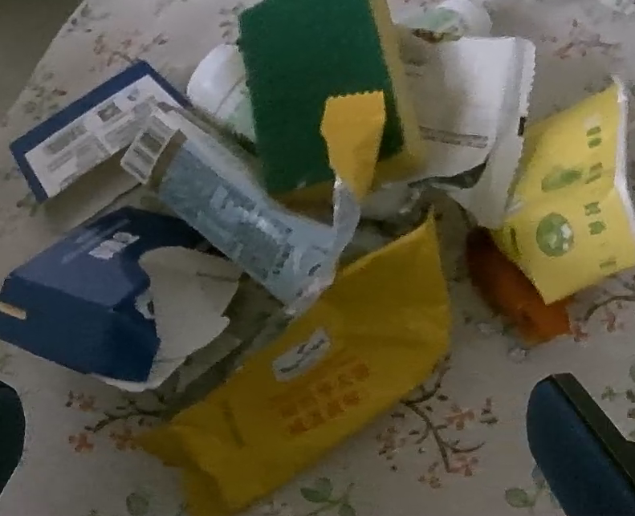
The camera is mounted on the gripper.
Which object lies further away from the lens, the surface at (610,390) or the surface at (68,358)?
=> the surface at (610,390)
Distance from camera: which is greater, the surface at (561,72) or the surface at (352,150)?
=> the surface at (561,72)
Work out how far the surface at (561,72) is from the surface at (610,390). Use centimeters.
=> roughly 17.7 centimeters
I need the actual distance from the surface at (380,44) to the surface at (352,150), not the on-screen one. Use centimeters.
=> roughly 5.3 centimeters
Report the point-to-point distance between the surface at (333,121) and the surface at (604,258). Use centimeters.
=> roughly 10.9 centimeters
